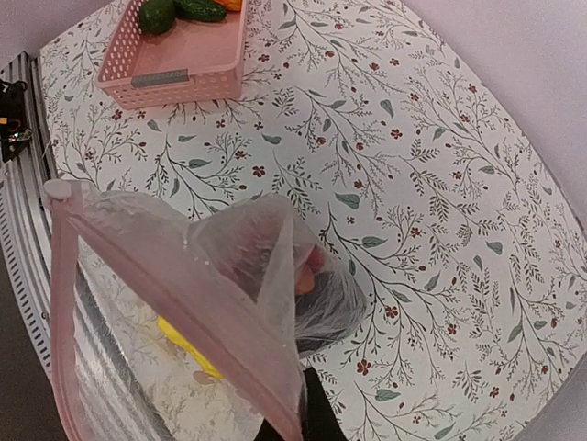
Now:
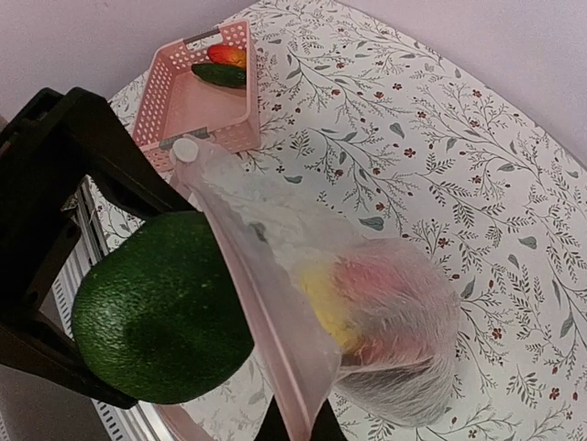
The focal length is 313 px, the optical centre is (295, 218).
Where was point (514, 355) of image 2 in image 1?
[464, 351]
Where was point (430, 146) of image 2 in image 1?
[418, 131]
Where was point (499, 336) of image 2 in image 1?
[453, 332]
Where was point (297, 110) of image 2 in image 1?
[285, 65]
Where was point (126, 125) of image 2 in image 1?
[94, 51]
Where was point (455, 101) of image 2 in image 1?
[449, 91]
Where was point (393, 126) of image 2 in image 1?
[383, 102]
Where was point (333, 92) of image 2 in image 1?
[327, 53]
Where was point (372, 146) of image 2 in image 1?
[359, 119]
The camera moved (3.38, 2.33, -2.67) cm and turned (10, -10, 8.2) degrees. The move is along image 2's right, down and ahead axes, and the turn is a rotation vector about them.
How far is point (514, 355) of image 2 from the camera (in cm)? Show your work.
Same point in image 1: (464, 351)
Lens distortion: too large to triangulate
Depth ≈ 29.4 cm
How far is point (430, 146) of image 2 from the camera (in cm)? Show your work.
Same point in image 1: (418, 131)
Lens distortion: too large to triangulate
Depth ≈ 42.9 cm
